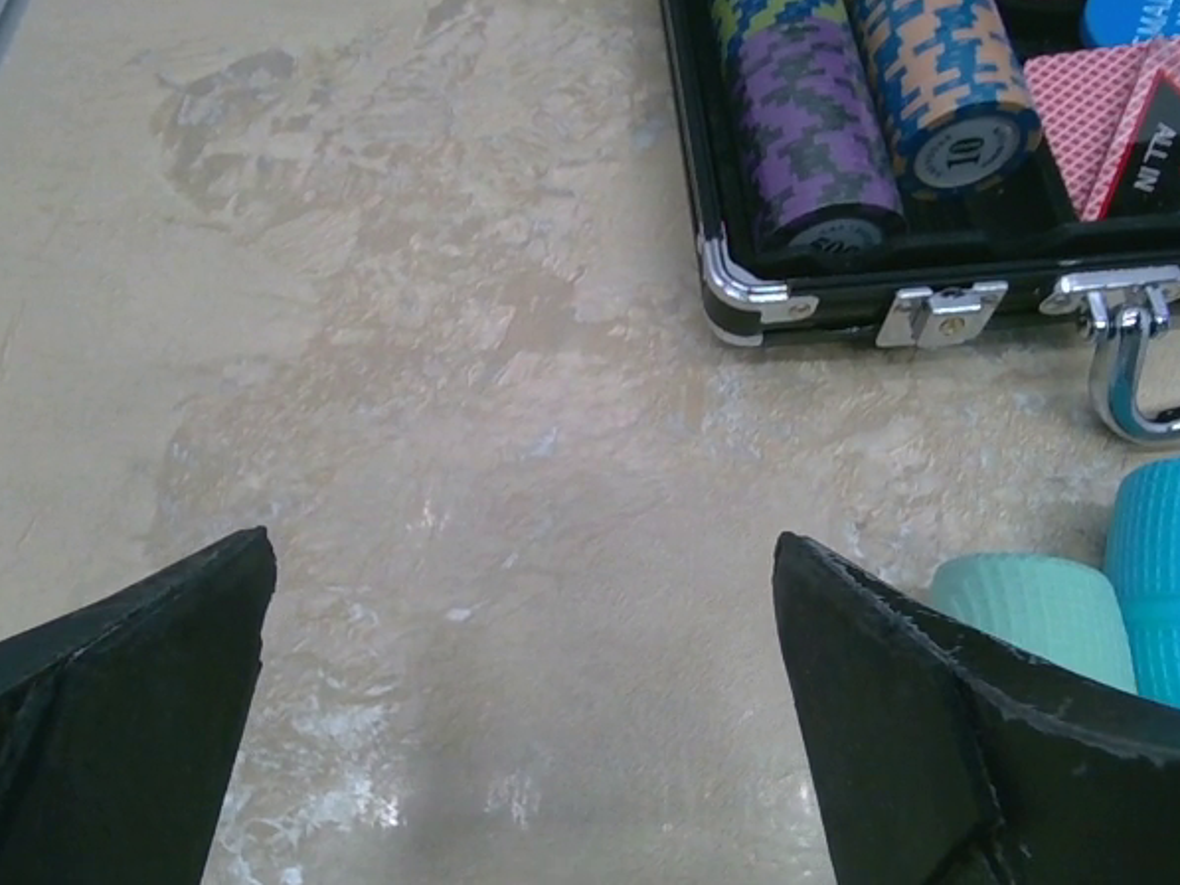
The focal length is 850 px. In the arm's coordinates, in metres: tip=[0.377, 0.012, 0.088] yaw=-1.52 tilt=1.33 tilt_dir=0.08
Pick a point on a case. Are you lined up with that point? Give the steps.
Case: pixel (1034, 273)
Where the gripper would land if lowered vertically: (559, 654)
Offset right in the picture ≈ 0.122 m
Offset up in the picture ≈ 0.084 m
Picture right, in the arm's axes = (cos(yaw), sin(yaw)) = (cos(-1.52), sin(-1.52)) = (0.051, -0.999)
Picture up, in the arm's axes = (-sin(yaw), cos(yaw)) = (0.999, 0.051)
Move = offset right * picture right + offset up * picture up = 0.122 * (0.051, -0.999) + 0.084 * (0.999, 0.051) = (0.090, -0.118) m
Goal = tip + move = (0.377, 0.012) + (0.090, -0.118) = (0.467, -0.106) m
Length of the move = sqrt(0.090^2 + (-0.118)^2) = 0.148 m
Lined up (within 0.02 m)? 0.148 >= 0.02, so no
